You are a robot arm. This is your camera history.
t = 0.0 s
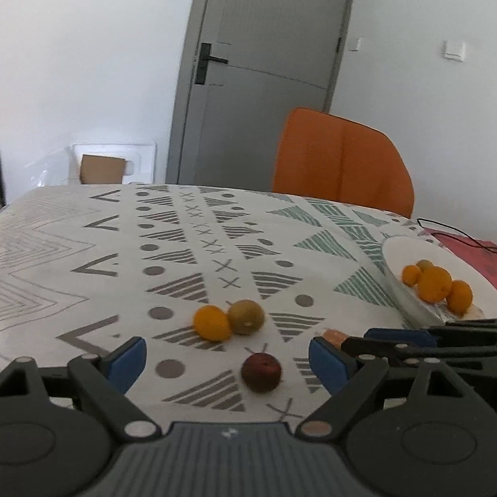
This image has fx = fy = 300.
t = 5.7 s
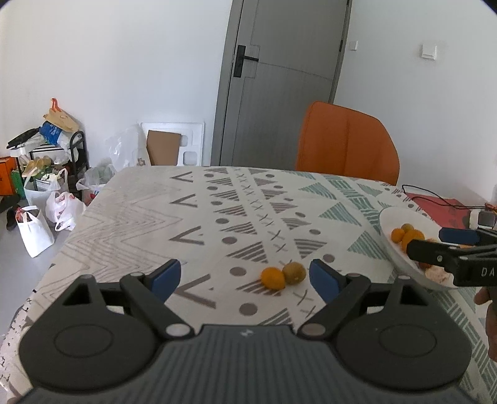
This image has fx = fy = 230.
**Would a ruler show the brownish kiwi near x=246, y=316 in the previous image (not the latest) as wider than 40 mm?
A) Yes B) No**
B

